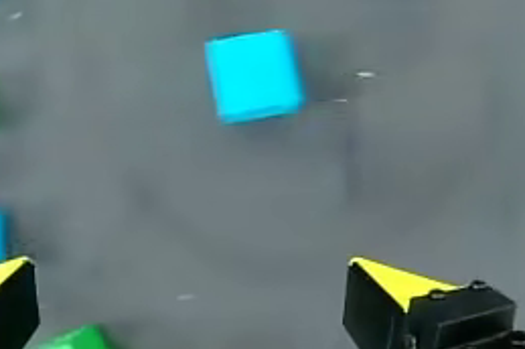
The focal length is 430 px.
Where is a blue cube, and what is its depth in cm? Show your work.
Position in the image: (254, 67)
Edge pixels: (212, 83), (296, 69)
Span in the image = √((296 - 212)² + (83 - 69)²) = 85 px
Physical span ≈ 3.3 cm
Depth = focal length · physical span / span in the image = 430 · 3.3 / 85 = 16.7 cm
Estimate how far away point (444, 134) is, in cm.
17.9
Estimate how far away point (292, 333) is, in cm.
17.3
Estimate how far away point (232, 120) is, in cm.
17.9
